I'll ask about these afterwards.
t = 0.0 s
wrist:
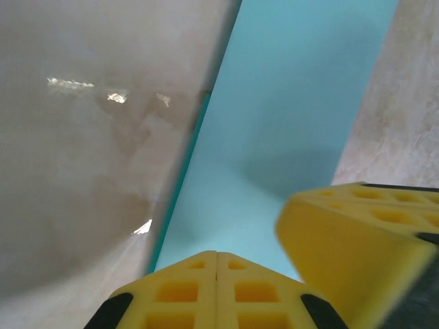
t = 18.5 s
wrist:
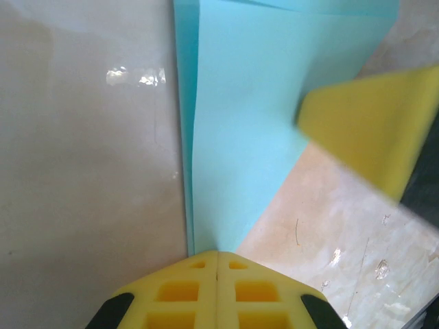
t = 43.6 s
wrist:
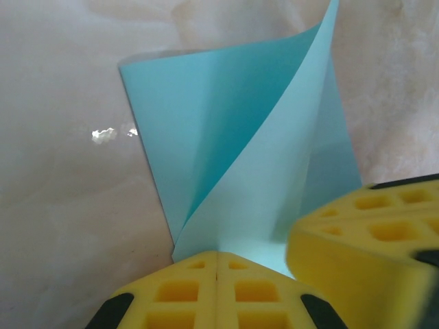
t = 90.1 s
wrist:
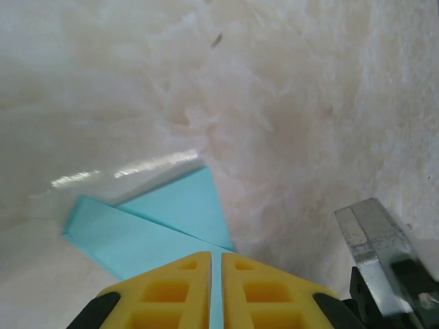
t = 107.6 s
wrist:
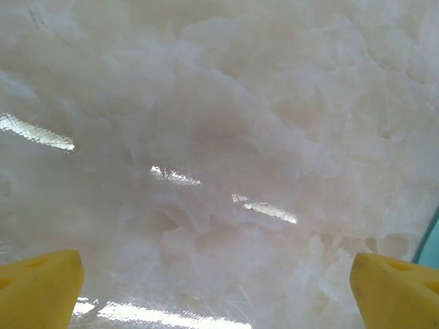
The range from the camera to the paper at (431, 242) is 190 mm.
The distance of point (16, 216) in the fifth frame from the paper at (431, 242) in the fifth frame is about 251 mm.
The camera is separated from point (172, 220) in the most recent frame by 129 mm.
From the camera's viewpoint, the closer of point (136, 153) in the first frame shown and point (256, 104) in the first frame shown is point (136, 153) in the first frame shown.
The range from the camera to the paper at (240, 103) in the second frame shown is 78 mm.
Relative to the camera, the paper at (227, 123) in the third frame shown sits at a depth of 91 mm.
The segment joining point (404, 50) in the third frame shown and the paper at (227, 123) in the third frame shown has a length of 135 mm.
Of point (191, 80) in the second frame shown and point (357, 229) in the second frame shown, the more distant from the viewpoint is point (357, 229) in the second frame shown.
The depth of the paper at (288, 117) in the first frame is 120 mm.
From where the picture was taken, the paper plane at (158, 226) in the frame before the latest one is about 138 mm away.
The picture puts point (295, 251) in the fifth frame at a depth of 153 mm.
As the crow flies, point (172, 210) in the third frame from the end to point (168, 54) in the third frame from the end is 47 mm.
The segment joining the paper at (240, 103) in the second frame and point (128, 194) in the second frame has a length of 40 mm.
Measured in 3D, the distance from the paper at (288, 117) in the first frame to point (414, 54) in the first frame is 172 mm.
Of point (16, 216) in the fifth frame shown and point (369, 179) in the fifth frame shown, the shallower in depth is point (16, 216) in the fifth frame shown.
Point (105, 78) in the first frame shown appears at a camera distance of 78 mm.
